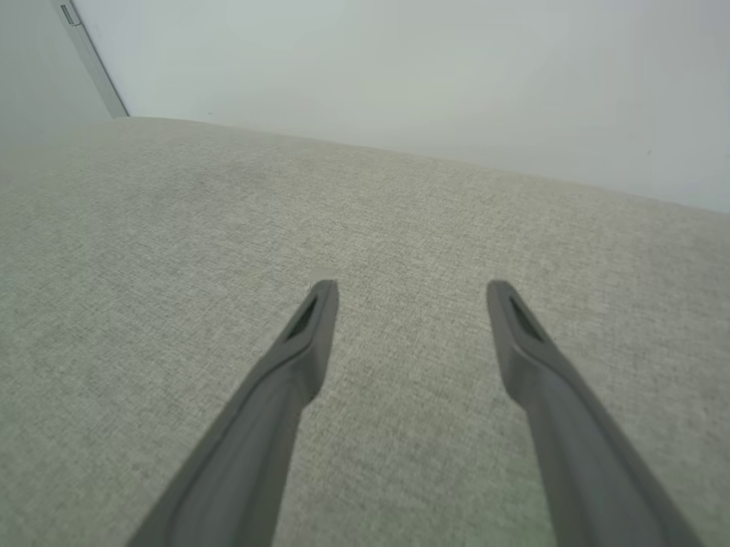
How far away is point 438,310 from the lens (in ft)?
0.524

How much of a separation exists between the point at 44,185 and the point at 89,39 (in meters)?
0.643

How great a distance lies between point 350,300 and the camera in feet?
0.558

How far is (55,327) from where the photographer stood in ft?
0.594

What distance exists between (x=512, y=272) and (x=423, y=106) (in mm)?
349

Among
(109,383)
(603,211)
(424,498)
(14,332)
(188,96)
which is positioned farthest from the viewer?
(188,96)

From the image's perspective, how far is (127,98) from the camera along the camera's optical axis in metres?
0.815

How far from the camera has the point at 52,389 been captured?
15.5cm

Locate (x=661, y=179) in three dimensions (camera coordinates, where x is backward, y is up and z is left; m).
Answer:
(-0.351, 0.099, -0.310)

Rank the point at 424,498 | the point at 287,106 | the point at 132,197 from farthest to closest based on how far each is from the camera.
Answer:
the point at 287,106 → the point at 132,197 → the point at 424,498

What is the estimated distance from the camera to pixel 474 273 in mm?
175

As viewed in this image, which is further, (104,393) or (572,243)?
(572,243)

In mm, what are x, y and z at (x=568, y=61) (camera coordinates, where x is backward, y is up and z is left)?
(-339, 210, -200)

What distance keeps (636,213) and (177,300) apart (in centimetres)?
26.2

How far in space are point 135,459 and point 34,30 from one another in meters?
0.900

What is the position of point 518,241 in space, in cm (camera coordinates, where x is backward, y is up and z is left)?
(-19.1, 1.7, -8.2)

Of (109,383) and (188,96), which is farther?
(188,96)

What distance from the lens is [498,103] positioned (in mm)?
401

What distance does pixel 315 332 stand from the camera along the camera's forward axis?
87 mm

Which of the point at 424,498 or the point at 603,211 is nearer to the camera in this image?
the point at 424,498

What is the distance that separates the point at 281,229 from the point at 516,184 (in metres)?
0.164

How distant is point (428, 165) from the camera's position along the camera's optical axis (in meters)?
0.283

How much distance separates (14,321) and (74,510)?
0.114m
